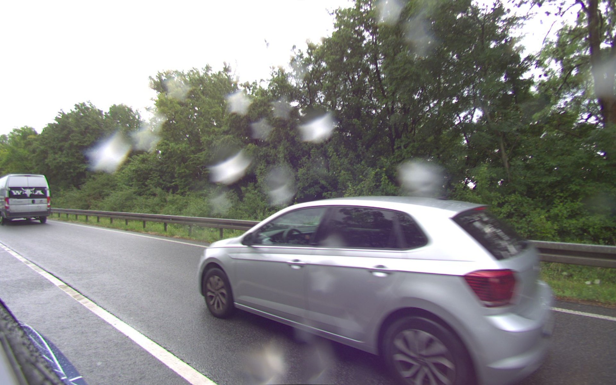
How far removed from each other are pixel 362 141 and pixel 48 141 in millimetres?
36399

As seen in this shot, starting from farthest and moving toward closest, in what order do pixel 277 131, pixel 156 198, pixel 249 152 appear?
1. pixel 156 198
2. pixel 249 152
3. pixel 277 131

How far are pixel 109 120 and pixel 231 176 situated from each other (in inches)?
1327

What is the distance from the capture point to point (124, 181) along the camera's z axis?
23.9 metres

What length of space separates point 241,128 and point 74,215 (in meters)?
13.0

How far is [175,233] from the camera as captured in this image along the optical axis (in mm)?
12444

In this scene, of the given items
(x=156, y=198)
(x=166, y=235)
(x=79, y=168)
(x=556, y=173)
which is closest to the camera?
(x=556, y=173)

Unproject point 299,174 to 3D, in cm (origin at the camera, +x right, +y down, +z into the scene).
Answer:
(-15, -62, 1184)

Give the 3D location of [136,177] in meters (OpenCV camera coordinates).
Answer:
(-11.34, -0.91, 21.82)

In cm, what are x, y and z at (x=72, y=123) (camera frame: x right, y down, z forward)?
(-2487, -717, 3457)

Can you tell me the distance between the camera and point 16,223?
1740cm

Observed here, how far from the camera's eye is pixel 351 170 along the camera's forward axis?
1165cm

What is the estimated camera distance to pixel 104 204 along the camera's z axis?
2178 centimetres

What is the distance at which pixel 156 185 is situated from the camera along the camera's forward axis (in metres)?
20.8

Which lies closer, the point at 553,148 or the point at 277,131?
the point at 553,148

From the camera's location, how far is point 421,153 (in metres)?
11.8

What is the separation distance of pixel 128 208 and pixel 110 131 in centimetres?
1919

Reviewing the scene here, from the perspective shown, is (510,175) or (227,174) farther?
(227,174)

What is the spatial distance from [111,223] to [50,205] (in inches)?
123

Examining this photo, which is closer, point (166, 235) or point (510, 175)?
point (510, 175)

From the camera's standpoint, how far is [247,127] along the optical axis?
20399 mm

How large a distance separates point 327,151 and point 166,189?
13.0 meters

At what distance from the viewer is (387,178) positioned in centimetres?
1125
